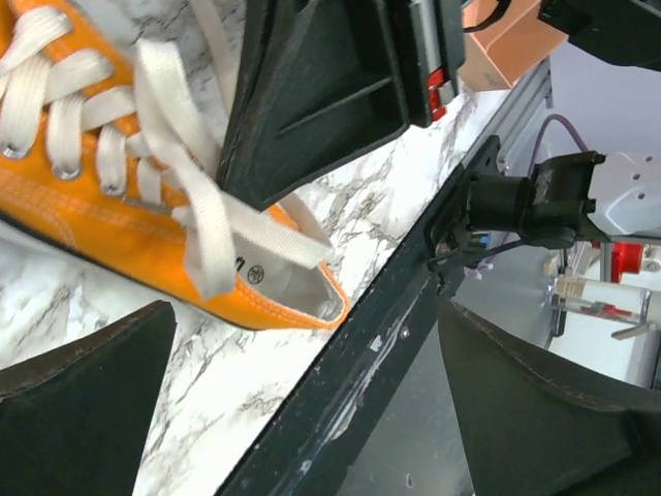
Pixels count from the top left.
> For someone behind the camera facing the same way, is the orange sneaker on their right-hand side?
no
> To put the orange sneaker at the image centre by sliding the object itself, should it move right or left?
right
